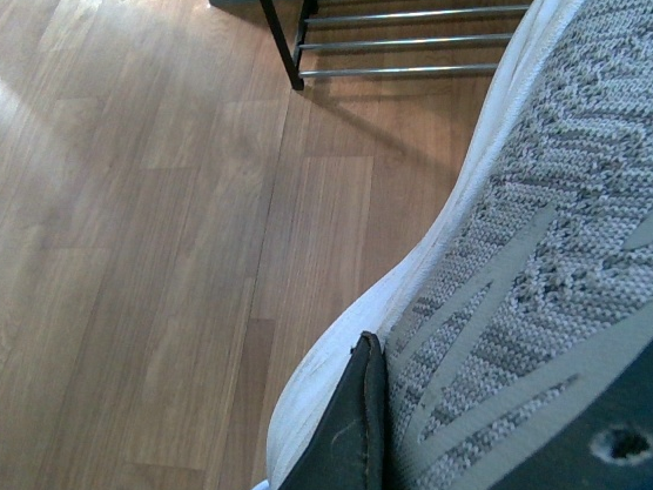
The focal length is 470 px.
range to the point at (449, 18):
28.6 inches
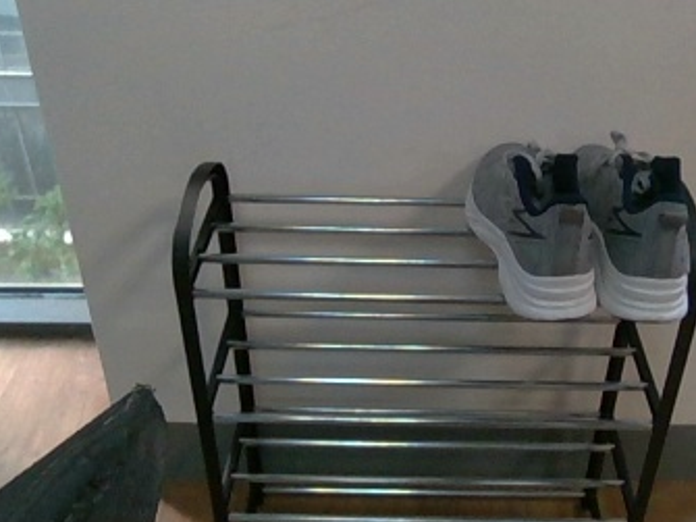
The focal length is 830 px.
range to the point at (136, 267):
36.1 inches
